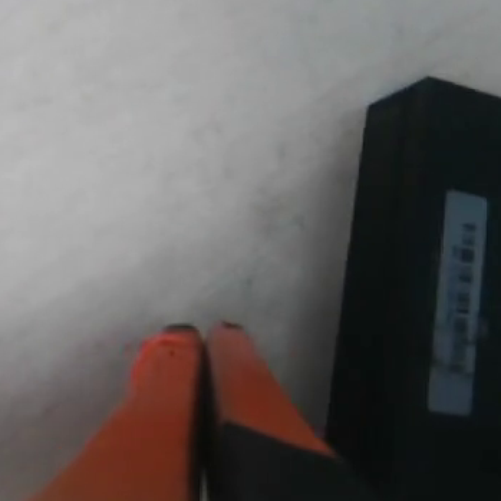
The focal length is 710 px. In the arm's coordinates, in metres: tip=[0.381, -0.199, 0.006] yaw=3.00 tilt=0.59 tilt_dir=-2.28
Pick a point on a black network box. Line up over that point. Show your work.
Black network box: at (485, 398)
Where the gripper would land: (175, 364)
Offset right in the picture ≈ 0.048 m
Offset up in the picture ≈ -0.003 m
Picture right, in the arm's axes = (cos(yaw), sin(yaw)) = (cos(3.00), sin(3.00)) = (-0.990, 0.141)
Picture up, in the arm's axes = (-sin(yaw), cos(yaw)) = (-0.141, -0.990)
Move = offset right × picture right + offset up × picture up = 0.048 × (-0.990, 0.141) + (-0.003) × (-0.141, -0.990) = (-0.047, 0.010) m
New position = tip + move = (0.381, -0.199) + (-0.047, 0.010) = (0.334, -0.189) m
Distance to move = √((-0.047)² + 0.010²) = 0.048 m
Lined up before the move (within 0.02 m)? 0.048 ≥ 0.02, so no
